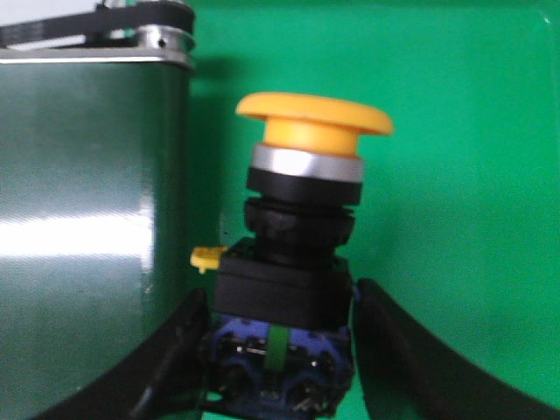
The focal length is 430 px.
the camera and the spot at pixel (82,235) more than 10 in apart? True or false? false
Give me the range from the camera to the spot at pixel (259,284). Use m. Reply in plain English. The z-distance from the camera to the spot at pixel (259,284) is 0.097 m.
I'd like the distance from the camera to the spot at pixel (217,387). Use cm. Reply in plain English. From where the picture was taken, the spot at pixel (217,387) is about 7.0 cm away.
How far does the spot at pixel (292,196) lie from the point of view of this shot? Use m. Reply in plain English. The estimated depth of the spot at pixel (292,196) from the camera is 0.096 m.
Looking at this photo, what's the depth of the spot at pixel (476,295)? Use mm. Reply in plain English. The spot at pixel (476,295) sits 216 mm from the camera.
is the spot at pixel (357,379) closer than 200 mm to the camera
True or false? true
